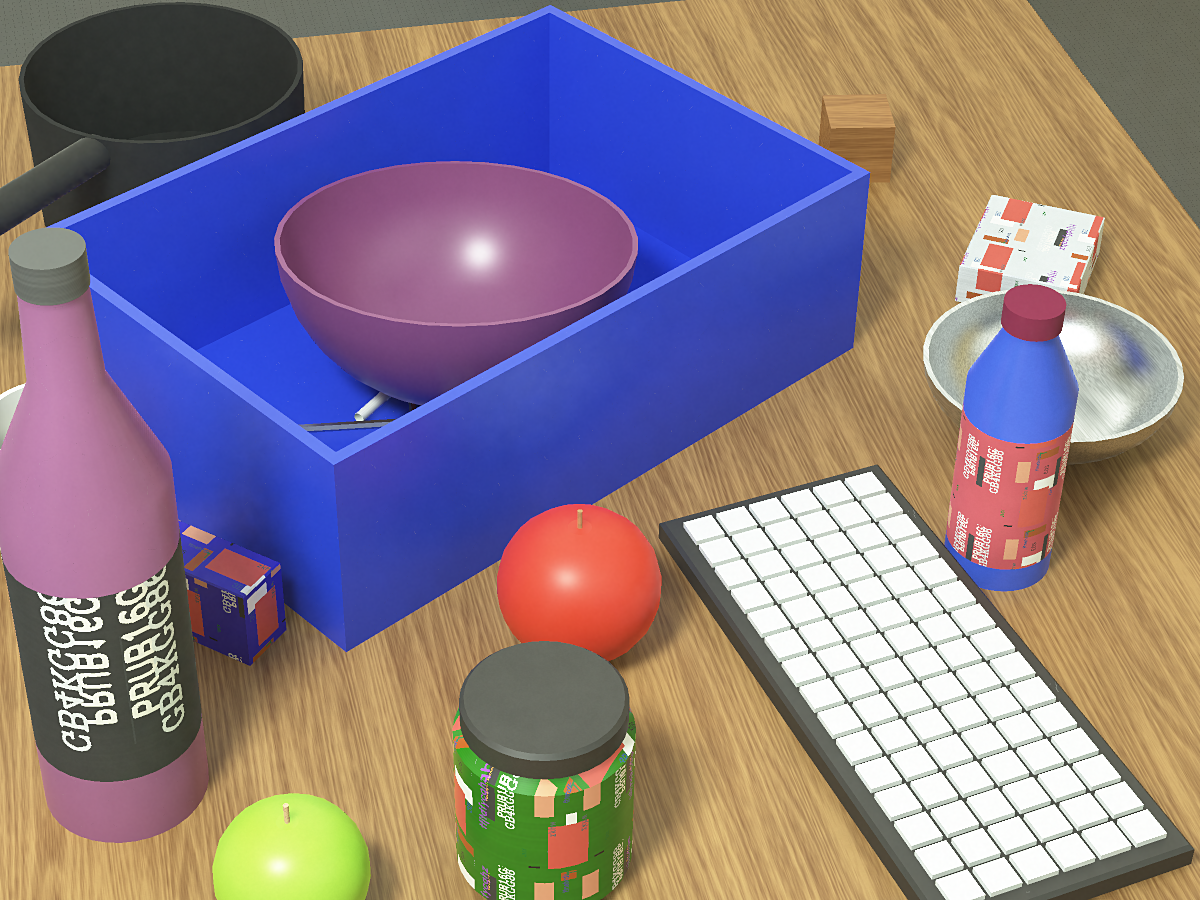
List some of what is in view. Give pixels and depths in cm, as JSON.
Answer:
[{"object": "pot", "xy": [143, 99], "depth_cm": 158.6}, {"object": "keyboard", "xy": [920, 698], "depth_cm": 118.3}]

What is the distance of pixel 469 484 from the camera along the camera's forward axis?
48.59 inches

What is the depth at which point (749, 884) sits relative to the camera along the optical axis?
3.647 ft

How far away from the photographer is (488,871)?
1.08 metres

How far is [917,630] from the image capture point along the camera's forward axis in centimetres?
122.1

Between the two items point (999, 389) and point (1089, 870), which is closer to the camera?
point (1089, 870)

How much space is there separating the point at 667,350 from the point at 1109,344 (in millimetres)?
275

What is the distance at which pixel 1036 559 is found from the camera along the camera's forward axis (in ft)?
4.14

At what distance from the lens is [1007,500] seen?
48.52 inches

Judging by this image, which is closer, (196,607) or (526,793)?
(526,793)

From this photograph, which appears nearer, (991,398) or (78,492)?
(78,492)

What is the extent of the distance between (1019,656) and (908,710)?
0.229ft

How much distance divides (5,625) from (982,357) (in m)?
0.51

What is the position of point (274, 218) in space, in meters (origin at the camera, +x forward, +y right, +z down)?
(1.414, -0.187, -0.133)

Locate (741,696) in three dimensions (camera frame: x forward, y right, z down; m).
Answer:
(1.207, 0.069, 0.121)

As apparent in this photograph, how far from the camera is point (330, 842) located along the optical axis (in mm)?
1050

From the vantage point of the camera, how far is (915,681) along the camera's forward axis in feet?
3.92

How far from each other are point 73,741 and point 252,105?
0.60m
